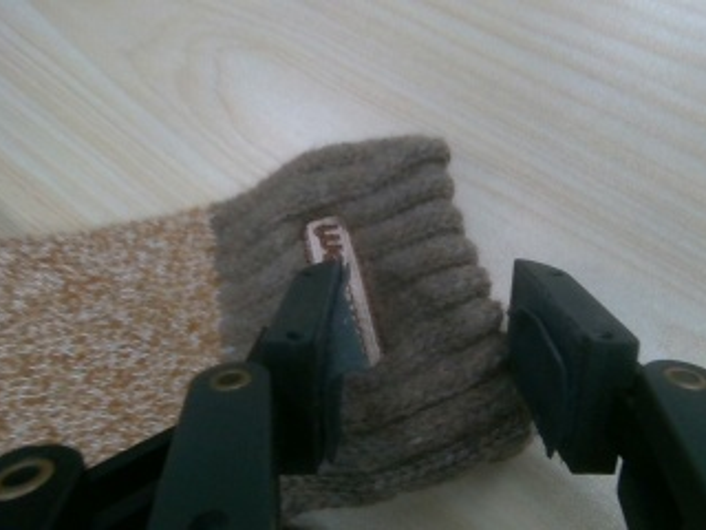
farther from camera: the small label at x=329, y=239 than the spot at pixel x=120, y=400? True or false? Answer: False
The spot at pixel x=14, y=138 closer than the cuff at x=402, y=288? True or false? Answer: False
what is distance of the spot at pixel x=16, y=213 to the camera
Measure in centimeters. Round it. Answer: About 16 centimeters
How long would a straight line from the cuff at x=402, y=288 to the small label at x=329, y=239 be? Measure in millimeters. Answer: About 22 millimeters
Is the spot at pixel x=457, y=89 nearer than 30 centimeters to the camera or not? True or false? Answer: True
